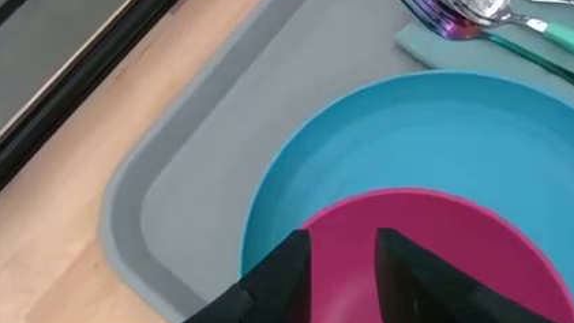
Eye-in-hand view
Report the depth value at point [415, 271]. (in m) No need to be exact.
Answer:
0.08
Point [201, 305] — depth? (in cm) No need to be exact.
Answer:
30
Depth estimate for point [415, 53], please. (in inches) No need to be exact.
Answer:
13
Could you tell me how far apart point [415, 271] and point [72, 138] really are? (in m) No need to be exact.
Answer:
0.36
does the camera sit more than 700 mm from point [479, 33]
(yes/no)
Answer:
no
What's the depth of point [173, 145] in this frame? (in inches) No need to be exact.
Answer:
14
